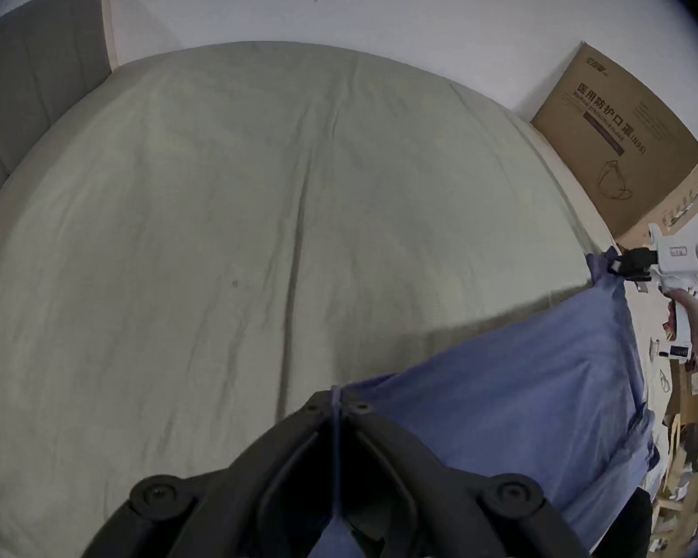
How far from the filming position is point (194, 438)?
0.341 ft

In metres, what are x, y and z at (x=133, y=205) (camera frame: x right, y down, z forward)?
(-0.184, -0.067, 0.159)

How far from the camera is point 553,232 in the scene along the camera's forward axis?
0.30 m

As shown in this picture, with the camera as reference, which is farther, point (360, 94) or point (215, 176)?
point (360, 94)

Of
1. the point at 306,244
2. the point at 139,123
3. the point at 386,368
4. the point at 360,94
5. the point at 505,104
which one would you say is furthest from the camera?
the point at 505,104

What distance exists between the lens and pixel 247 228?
174 mm

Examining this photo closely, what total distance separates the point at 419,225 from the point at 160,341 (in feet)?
0.72

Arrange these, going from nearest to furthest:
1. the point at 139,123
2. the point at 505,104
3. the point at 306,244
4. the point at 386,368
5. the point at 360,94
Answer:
1. the point at 386,368
2. the point at 306,244
3. the point at 139,123
4. the point at 360,94
5. the point at 505,104

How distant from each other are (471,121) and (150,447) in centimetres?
64.7

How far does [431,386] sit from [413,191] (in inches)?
7.07

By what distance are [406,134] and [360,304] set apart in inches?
10.22

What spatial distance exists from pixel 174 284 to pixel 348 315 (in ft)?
0.39

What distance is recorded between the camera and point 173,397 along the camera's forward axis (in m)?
0.11

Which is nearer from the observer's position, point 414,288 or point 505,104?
point 414,288

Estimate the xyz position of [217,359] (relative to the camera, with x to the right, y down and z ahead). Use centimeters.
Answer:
(-7.7, 4.6, 12.9)

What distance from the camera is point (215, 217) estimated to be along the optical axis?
0.17 metres

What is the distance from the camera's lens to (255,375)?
0.13 m

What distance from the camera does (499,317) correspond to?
19.5cm

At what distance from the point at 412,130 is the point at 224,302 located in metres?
0.33

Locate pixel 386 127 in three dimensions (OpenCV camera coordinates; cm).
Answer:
(5.2, -20.1, 29.5)

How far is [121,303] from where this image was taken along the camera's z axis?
12.4 centimetres

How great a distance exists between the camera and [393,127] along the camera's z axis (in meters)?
0.30

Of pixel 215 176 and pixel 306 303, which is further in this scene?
pixel 215 176
